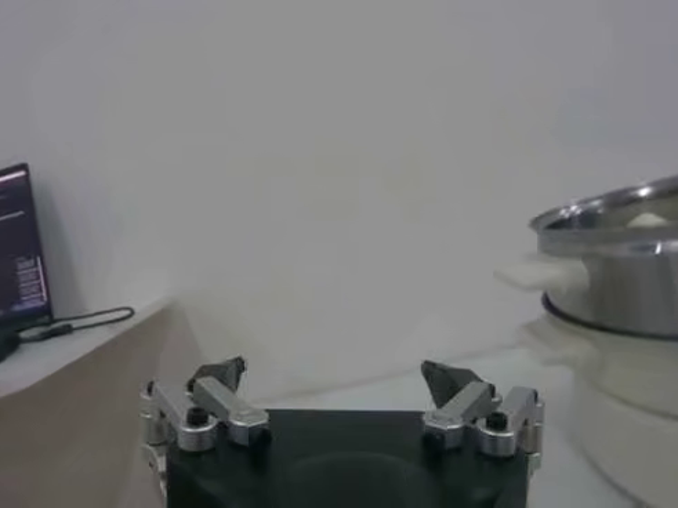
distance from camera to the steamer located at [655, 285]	29.0 centimeters
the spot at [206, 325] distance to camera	72.6 centimeters
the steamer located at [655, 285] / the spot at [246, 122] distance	57.1 centimeters
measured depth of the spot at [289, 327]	71.8 centimeters
